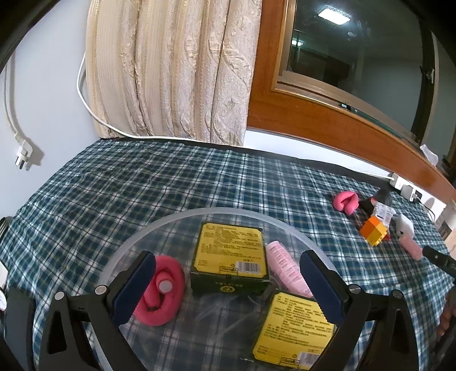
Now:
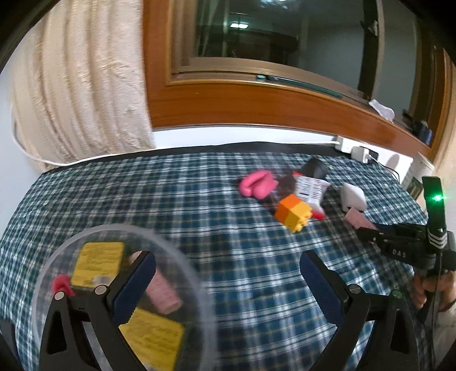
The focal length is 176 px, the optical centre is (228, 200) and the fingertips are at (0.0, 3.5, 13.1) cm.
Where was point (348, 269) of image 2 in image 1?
[404, 281]
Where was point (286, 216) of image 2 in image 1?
[370, 232]
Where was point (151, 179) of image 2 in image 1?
[250, 175]
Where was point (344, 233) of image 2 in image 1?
[400, 254]
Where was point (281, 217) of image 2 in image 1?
[365, 233]
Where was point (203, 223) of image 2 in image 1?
[312, 226]
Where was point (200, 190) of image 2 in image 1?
[301, 196]
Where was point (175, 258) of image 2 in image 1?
[322, 255]
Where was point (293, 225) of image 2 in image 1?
[375, 240]
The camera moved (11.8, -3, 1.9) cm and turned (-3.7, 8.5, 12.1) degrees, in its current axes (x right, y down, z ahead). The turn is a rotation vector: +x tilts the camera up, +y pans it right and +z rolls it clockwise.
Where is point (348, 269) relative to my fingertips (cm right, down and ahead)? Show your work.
Match in image 1: (404, 281)
Lens distortion: too large to triangulate
Depth ≈ 17.3 cm
Right of the camera ≈ 15.1 cm
Down from the camera ≈ 8.8 cm
Offset = (right, down, depth) - fingertips = (15.1, 8.8, 17.3) - (0.0, 3.5, 13.1) = (15.1, 5.3, 4.2) cm
Is that point where the fingertips would close? no
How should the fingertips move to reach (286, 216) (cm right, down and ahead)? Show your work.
Match in image 1: (370, 232)
Lens distortion: too large to triangulate
Depth ≈ 21.7 cm
Right of the camera ≈ 7.4 cm
Down from the camera ≈ 2.0 cm
Offset = (right, down, depth) - fingertips = (7.4, 2.0, 21.7) - (0.0, 3.5, 13.1) = (7.4, -1.5, 8.6) cm
Is that point where the fingertips would close? no
